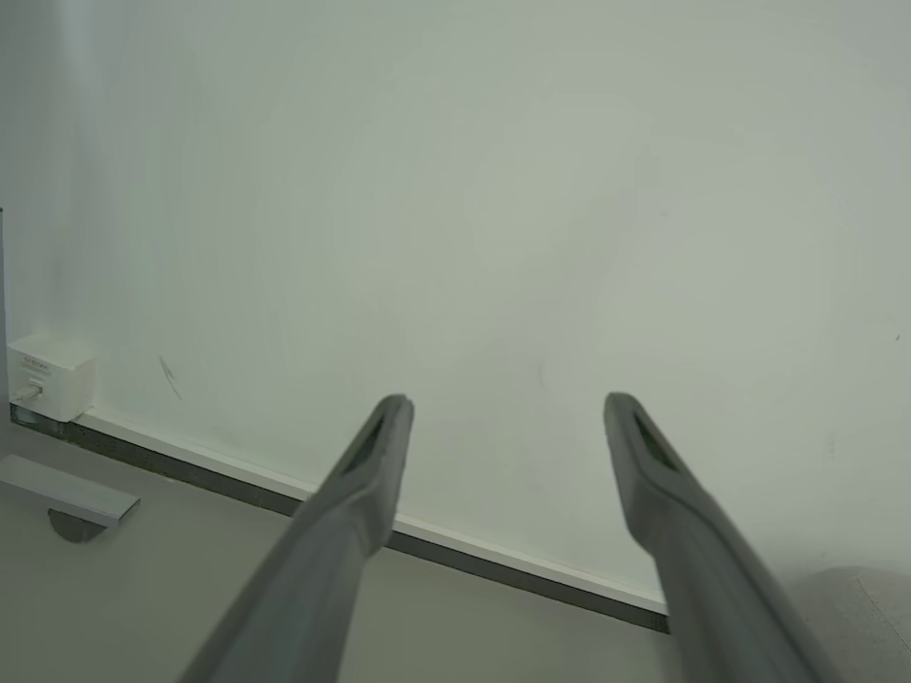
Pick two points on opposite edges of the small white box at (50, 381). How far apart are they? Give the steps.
Real size ≈ 10.5 cm
Opposite edges: (50, 339), (50, 418)
Size in the image = 418 - 339 = 79 px
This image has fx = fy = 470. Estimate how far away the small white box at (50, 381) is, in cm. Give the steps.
Distance from the camera = focal length × real size / size in the image = 470 × 10.5 / 79 = 62.5 cm
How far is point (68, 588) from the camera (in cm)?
51.9
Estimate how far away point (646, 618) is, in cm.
80.4
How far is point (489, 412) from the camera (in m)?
0.653
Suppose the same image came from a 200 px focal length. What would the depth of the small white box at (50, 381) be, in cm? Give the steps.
Distance from the camera = focal length × real size / size in the image = 200 × 10.5 / 79 = 26.6 cm
